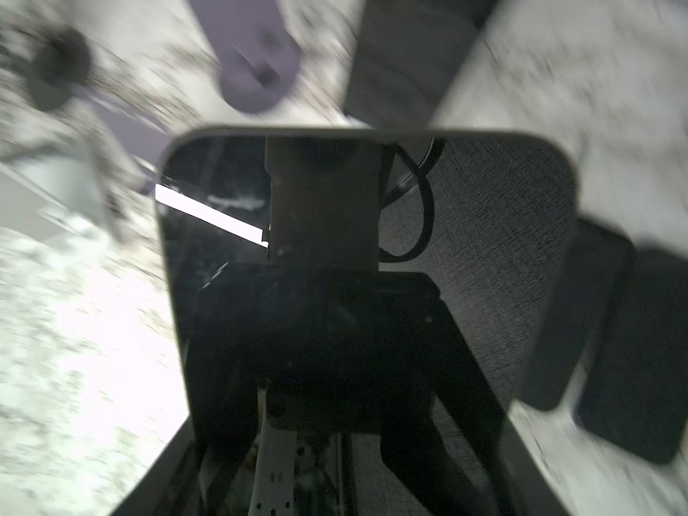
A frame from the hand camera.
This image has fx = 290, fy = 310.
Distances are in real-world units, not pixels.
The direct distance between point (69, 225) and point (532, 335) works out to 38 cm.
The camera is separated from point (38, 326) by 24 cm.
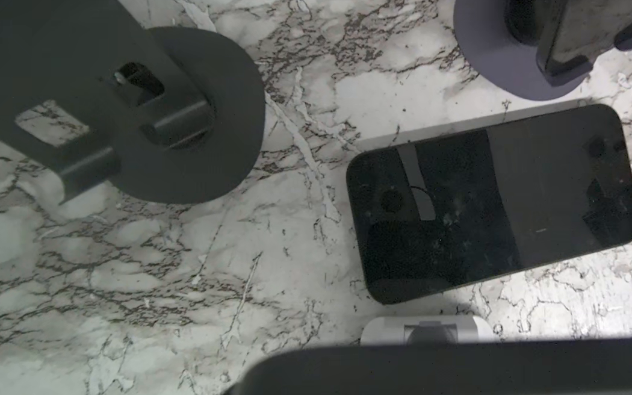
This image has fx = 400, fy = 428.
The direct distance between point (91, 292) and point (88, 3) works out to 14 cm.
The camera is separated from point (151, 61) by 16 cm.
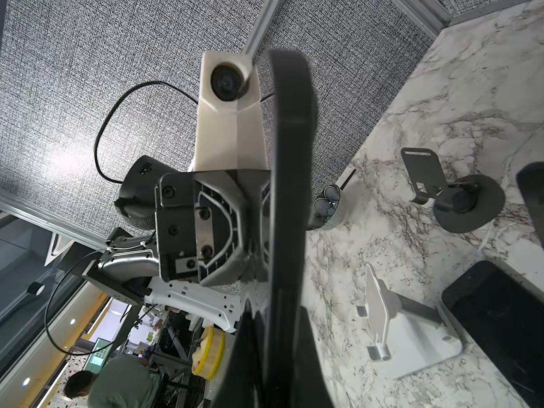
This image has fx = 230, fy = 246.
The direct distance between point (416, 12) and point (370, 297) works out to 69 cm.
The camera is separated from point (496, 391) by 24 cm.
